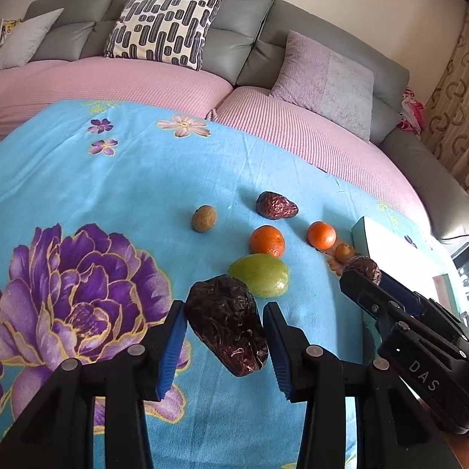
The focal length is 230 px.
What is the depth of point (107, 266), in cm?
17.1
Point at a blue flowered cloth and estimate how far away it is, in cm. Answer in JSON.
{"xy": [65, 244], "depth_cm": 16.7}
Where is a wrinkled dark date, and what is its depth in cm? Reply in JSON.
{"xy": [221, 312], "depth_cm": 10.4}
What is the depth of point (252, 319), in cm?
10.7
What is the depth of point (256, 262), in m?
0.187
